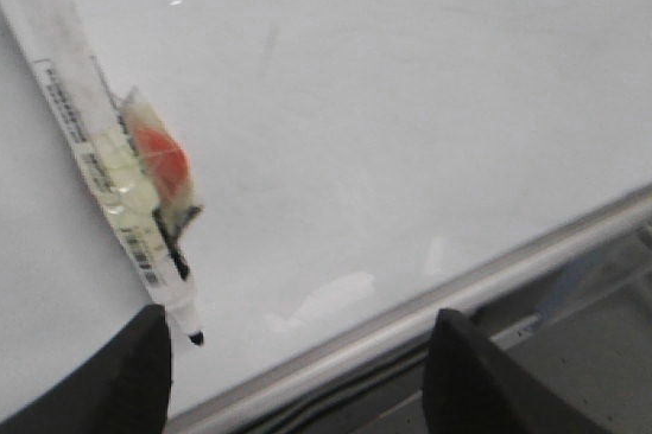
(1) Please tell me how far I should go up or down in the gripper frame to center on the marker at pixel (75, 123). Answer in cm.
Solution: Go 2.9cm up.
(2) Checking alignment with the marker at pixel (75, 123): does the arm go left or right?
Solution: Left, I think.
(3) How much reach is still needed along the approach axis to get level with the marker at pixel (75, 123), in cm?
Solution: About 6.5cm, forward only.
